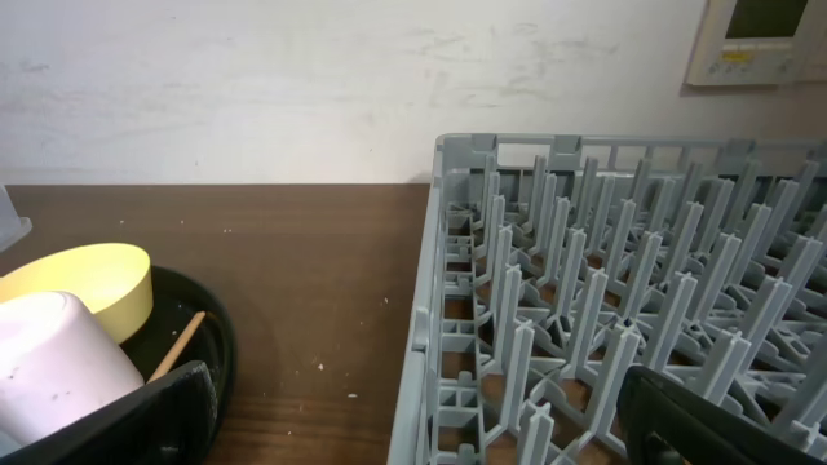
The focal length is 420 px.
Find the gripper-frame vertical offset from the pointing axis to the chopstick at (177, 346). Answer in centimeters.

Down 15.1 cm

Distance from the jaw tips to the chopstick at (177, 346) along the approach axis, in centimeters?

19.1 cm

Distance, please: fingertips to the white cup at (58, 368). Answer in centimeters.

25.0 cm

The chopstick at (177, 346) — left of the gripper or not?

Yes

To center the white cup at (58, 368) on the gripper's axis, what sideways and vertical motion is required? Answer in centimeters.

Left 20.2 cm, down 9.9 cm

